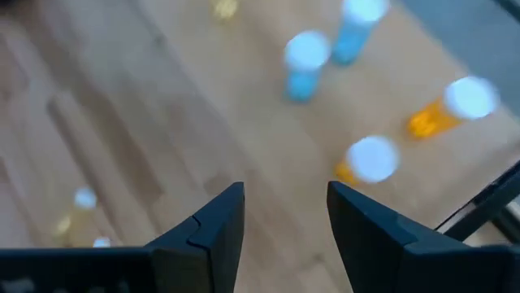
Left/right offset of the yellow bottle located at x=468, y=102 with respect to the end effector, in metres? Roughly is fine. Right 0.11 m.
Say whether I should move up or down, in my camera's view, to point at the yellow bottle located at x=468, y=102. Up.
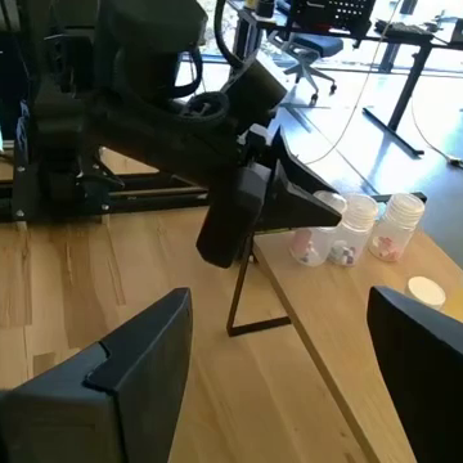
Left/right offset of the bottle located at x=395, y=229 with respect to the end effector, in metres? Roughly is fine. Right 0.12 m.
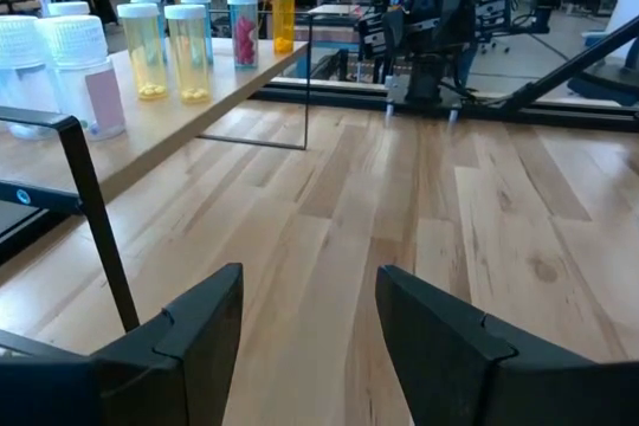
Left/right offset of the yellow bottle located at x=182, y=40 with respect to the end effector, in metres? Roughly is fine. Left 0.08 m.
